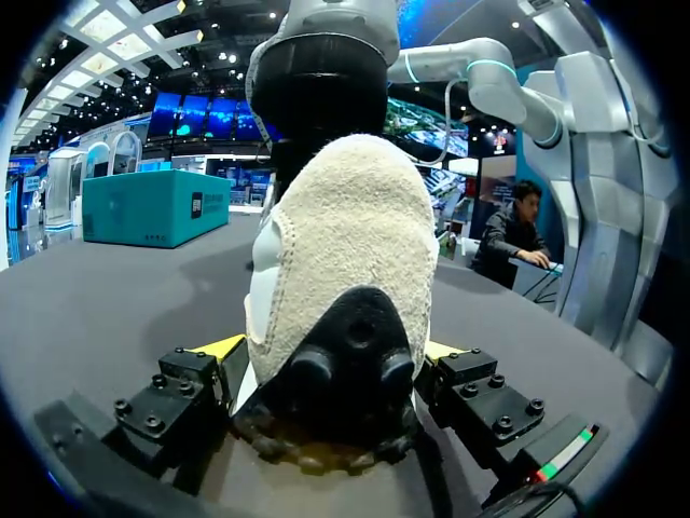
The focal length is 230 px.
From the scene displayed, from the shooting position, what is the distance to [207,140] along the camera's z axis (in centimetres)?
450.5

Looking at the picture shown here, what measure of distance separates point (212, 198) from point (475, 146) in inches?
215.07

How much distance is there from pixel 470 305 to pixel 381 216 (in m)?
0.262

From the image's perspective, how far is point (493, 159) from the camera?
364.3 cm

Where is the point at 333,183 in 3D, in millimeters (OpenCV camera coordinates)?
(-1, -19, 57)

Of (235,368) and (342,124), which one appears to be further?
(342,124)

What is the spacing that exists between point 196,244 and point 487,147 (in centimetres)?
571.3

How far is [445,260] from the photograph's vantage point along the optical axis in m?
0.511

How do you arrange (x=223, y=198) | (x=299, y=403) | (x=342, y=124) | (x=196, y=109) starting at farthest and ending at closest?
(x=196, y=109) → (x=223, y=198) → (x=342, y=124) → (x=299, y=403)

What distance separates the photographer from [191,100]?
399.4 cm

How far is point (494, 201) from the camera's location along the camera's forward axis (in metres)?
3.661

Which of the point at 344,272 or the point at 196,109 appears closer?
the point at 344,272

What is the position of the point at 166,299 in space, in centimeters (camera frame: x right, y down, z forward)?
(-16.7, 4.0, 17.4)

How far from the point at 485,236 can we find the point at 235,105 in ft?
19.503

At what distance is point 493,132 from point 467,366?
576.8 centimetres

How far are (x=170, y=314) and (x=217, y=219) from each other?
471 millimetres

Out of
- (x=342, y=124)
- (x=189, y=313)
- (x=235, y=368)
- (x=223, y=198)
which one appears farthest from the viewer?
(x=223, y=198)

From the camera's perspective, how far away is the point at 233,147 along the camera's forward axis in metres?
4.692

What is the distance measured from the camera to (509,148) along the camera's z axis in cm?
330.3

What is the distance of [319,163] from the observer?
0.192ft

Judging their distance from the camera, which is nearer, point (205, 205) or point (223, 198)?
point (205, 205)

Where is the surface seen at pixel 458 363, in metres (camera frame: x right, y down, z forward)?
(0.044, 0.038, 0.068)

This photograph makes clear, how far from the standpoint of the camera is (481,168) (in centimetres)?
396.4
